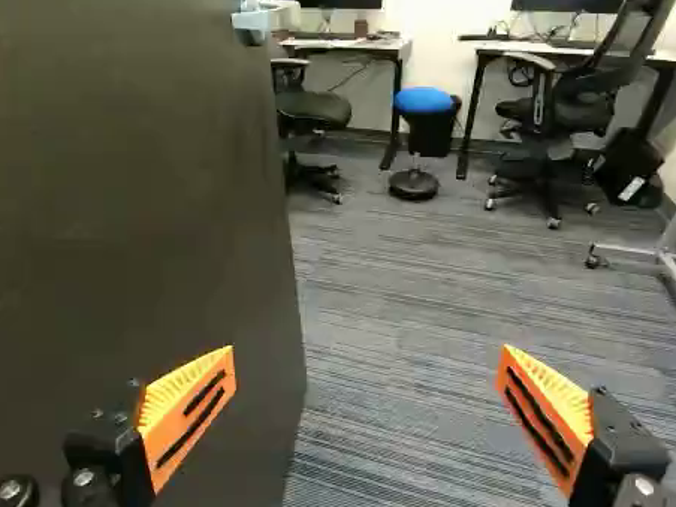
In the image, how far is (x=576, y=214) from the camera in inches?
78.98

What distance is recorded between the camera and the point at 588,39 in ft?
7.230

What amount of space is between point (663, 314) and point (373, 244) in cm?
126.1

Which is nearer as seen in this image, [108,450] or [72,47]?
[108,450]

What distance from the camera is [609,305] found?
139.7 centimetres

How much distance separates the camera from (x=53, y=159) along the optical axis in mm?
221

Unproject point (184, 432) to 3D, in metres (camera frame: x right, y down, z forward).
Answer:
(-0.064, 0.075, 0.146)

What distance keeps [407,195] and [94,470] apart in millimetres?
2160

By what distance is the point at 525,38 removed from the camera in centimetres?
232.9

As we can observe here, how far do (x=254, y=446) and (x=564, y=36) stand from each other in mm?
2847

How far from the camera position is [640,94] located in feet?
7.433

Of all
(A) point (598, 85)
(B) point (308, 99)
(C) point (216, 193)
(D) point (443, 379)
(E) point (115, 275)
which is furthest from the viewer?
(B) point (308, 99)

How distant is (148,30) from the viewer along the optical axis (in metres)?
0.302

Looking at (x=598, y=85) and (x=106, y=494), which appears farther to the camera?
(x=598, y=85)

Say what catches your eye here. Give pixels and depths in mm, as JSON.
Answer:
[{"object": "door", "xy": [88, 199], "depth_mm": 249}, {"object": "blue stool", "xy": [425, 99], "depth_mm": 1872}]

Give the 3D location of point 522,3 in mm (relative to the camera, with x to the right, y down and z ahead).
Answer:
(1105, -1489, 2141)

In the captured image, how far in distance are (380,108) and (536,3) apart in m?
1.199

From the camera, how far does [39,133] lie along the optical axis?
0.697 ft
